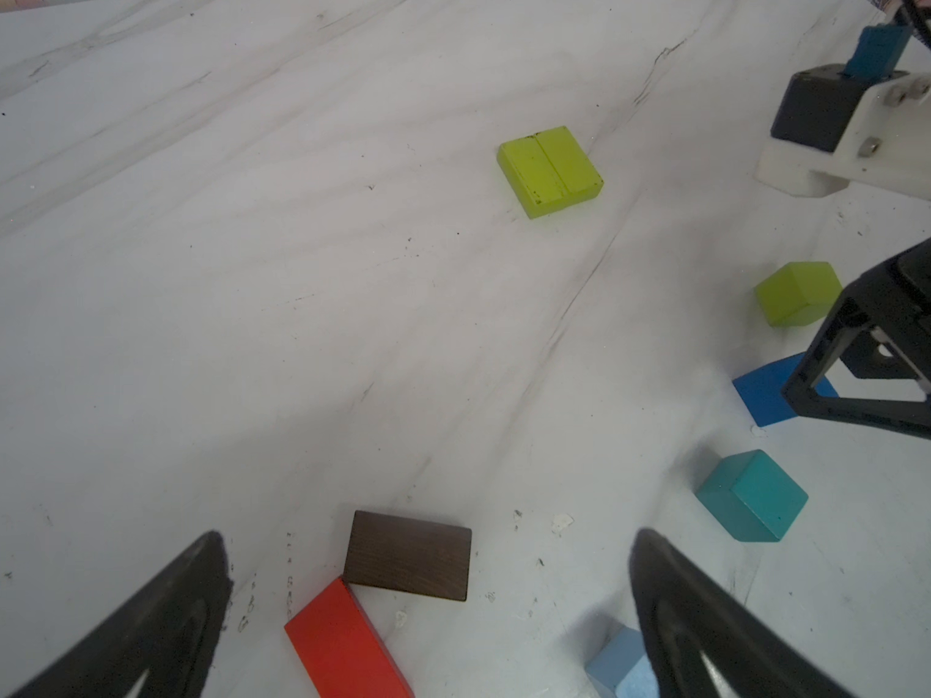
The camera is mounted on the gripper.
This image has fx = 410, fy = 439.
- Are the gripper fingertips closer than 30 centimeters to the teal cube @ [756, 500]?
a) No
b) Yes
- b
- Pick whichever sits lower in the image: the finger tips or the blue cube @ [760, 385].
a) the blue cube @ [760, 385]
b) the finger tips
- b
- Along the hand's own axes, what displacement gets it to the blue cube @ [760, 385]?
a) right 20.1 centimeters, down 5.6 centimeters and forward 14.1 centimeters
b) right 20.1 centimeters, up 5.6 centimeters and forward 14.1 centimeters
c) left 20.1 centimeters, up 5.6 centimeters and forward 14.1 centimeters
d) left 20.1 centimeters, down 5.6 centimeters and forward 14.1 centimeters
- a
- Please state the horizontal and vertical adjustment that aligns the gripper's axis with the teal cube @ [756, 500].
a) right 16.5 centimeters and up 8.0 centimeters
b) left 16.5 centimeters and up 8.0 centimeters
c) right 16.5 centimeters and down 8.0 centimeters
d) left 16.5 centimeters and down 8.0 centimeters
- c
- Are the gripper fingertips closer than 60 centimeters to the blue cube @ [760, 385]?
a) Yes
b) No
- a
